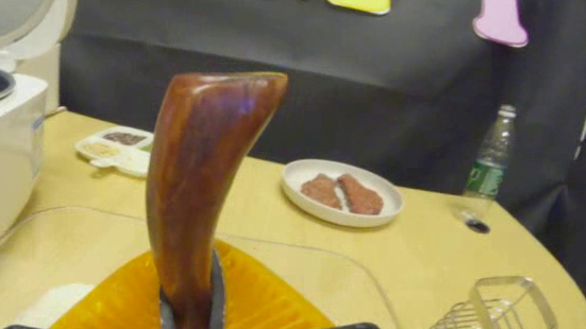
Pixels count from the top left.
What's the z-distance of the spot at 347,262 from the camera, in centimetres? Format: JSON

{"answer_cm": 39.1}

closer to camera: the spot at 236,290 or the spot at 31,80? Format: JSON

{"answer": "spot at 236,290"}

At what distance from the camera does the spot at 124,179 appear, in centimetres? Format: JSON

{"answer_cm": 43.4}

What is the depth value of the spot at 247,70, in centimetres? Format: JSON

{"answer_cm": 68.4}

How much distance separates the camera from the spot at 28,210, in centimetres? Format: JSON

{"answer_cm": 29.1}

